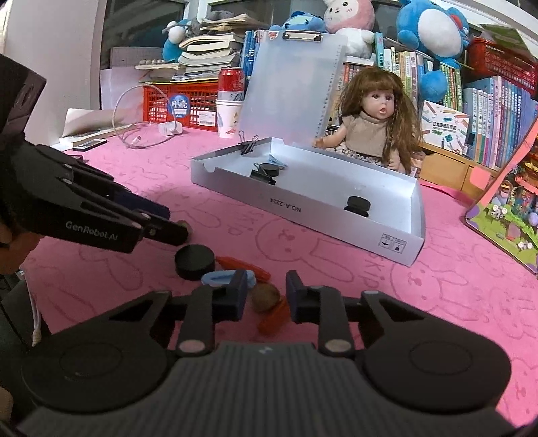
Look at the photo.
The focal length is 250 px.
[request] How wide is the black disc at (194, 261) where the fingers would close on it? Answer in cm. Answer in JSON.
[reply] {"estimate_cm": 3.3}
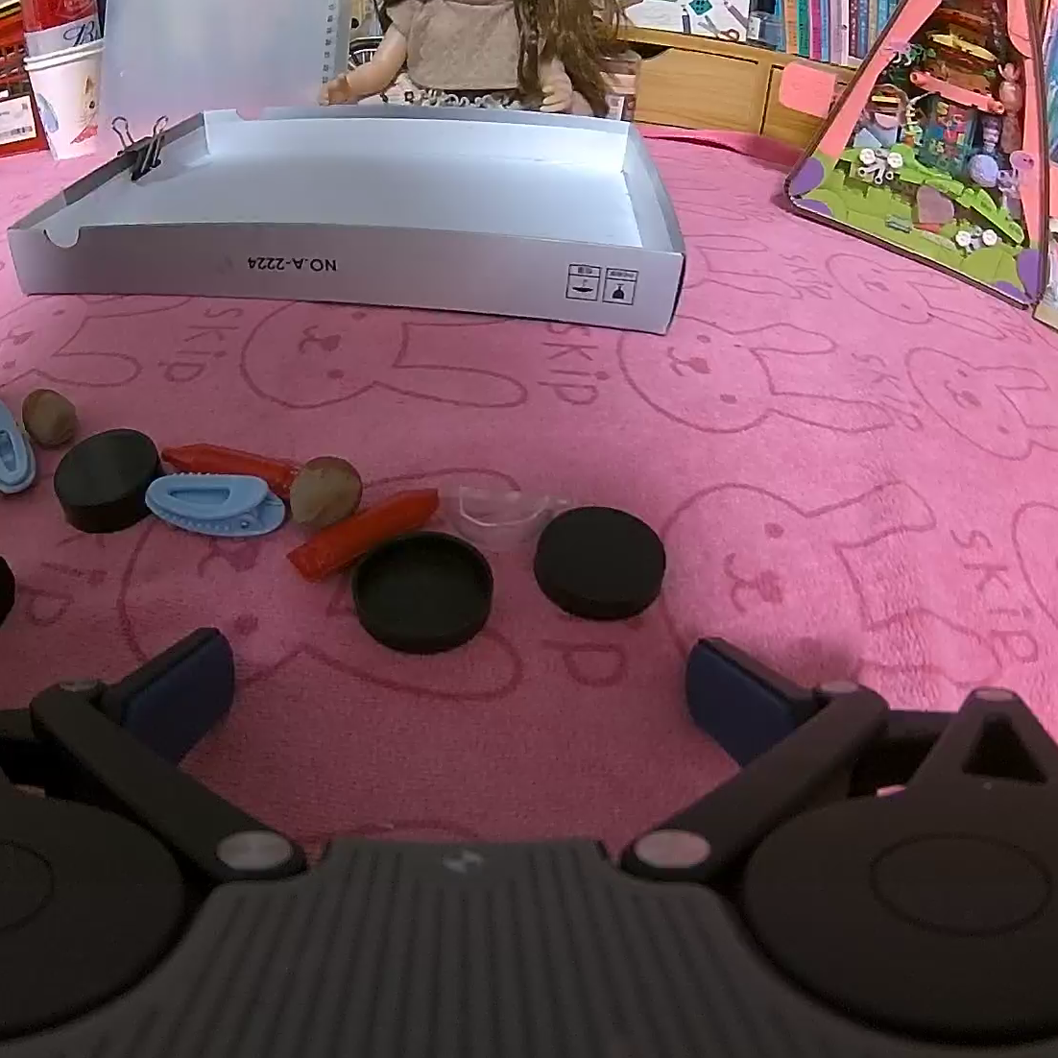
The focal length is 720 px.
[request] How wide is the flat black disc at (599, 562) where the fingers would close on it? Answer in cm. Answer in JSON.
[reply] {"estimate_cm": 3.3}
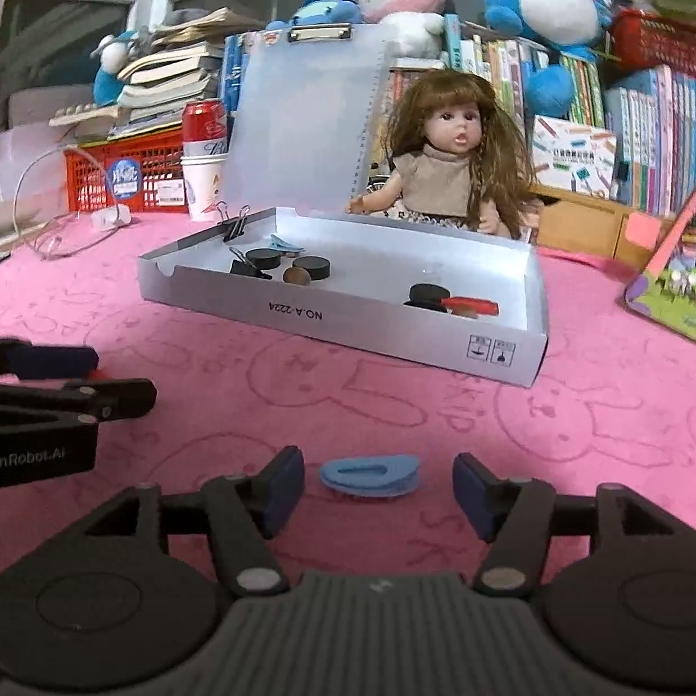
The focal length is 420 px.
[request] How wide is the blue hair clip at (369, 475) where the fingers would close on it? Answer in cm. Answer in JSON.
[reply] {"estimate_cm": 1.7}
